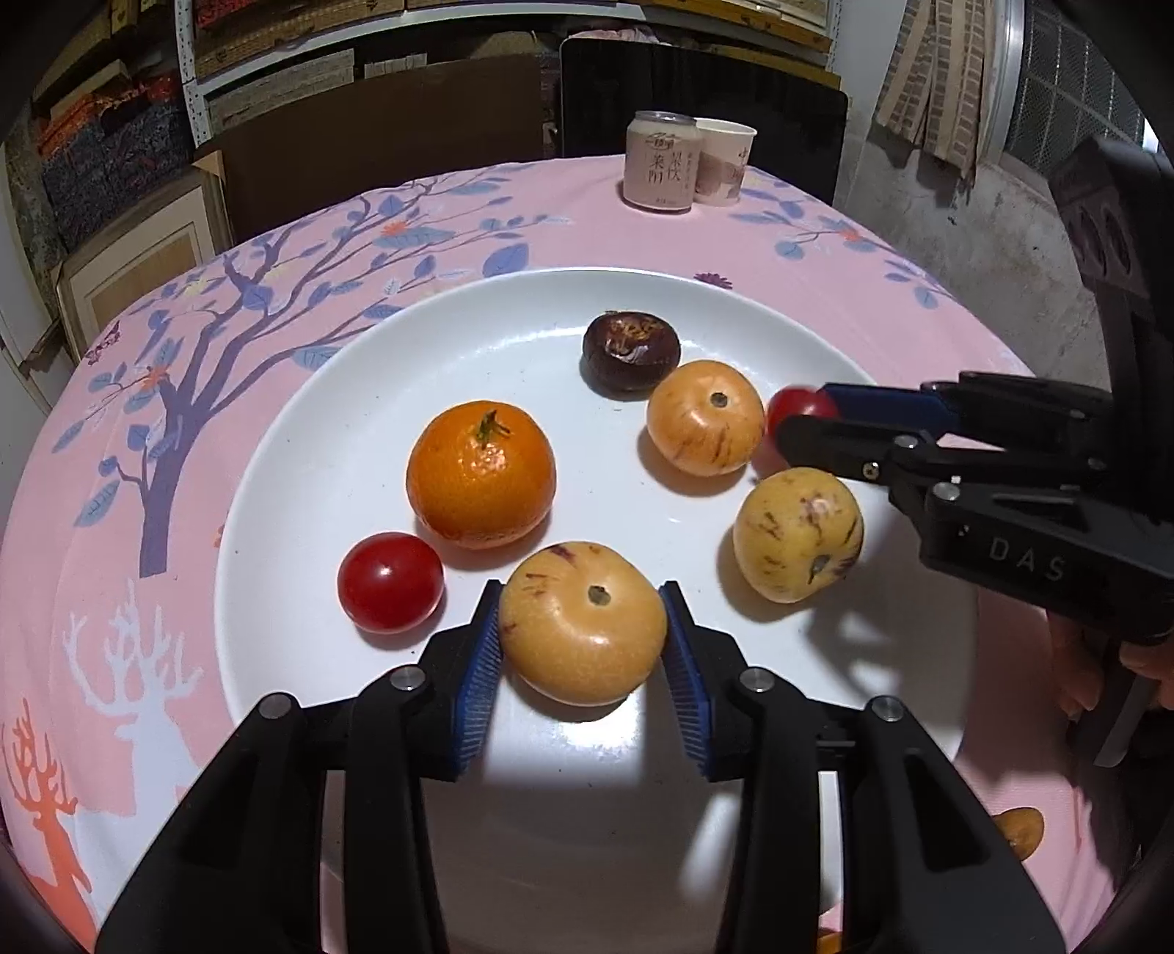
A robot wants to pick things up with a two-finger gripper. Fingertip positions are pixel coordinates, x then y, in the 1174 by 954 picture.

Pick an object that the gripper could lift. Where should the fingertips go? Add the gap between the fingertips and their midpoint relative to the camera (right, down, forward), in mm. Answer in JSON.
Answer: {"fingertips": [[398, 484], [505, 594]], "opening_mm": 55, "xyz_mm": [-42, 16, 135]}

